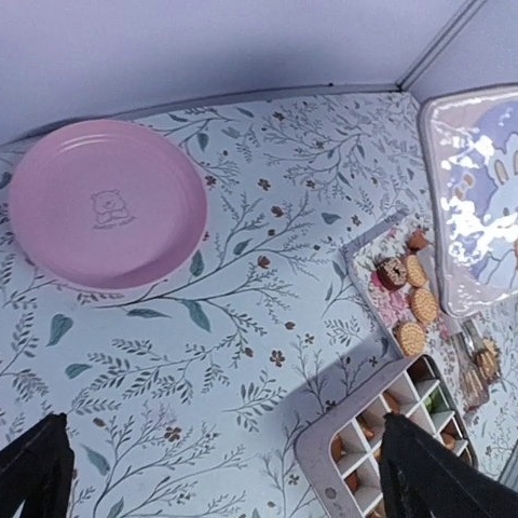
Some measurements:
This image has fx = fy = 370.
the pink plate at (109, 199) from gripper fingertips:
30.9 cm.
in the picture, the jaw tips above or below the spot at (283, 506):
Above.
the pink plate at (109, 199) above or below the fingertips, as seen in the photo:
Above.
